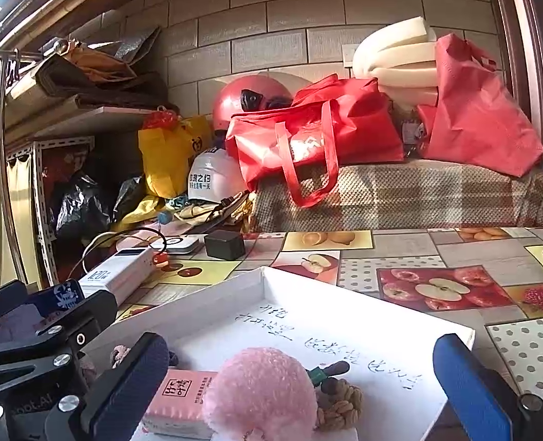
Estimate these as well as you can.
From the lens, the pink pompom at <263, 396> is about 5.5 inches away.
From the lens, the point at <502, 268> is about 14.3 inches away.
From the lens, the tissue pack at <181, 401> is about 6.9 inches away.
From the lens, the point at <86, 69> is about 30.0 inches away.
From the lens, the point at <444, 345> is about 3.6 inches away.
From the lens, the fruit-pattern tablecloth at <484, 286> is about 12.9 inches away.
